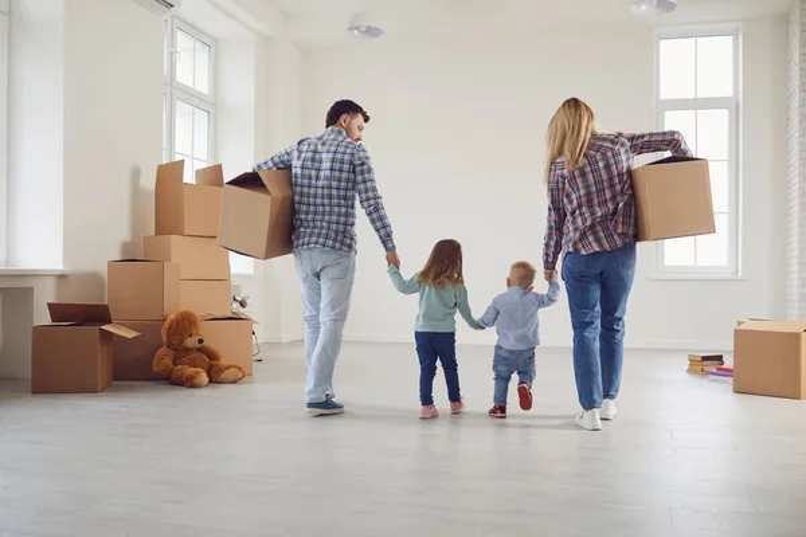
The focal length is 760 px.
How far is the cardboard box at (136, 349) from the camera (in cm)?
405.9
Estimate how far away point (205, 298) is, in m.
4.461
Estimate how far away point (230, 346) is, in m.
4.188
